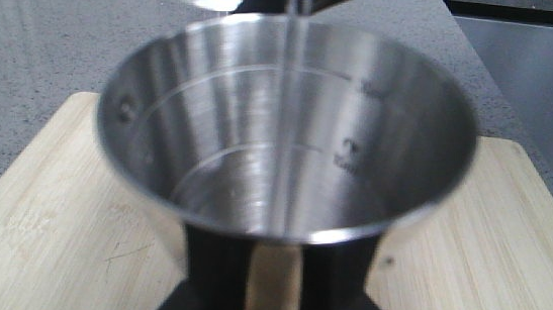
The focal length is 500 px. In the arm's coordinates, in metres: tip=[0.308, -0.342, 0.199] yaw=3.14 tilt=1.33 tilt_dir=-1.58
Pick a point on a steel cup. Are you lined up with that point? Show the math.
Steel cup: pixel (283, 135)
Going straight down, the gripper lands at: (266, 282)
Error right in the image ~ 0.001 m
Error up in the image ~ -0.006 m, after correcting for the viewing angle (in raw pixels, the point is above the landing spot)
Image right, in the arm's axes = (cos(yaw), sin(yaw)) = (cos(3.14), sin(3.14)) = (-1.000, 0.002)
Image up, in the arm's axes = (-sin(yaw), cos(yaw)) = (-0.002, -1.000)
Move = error right * image right + error up * image up = 0.001 * (-1.000, 0.002) + (-0.006) * (-0.002, -1.000) = (-0.001, 0.006) m
Goal = tip + move = (0.308, -0.342) + (-0.001, 0.006) = (0.307, -0.336) m
Distance to move = sqrt((-0.001)**2 + 0.006**2) = 0.006 m
Lined up (within 0.02 m)? 0.006 < 0.02, so yes
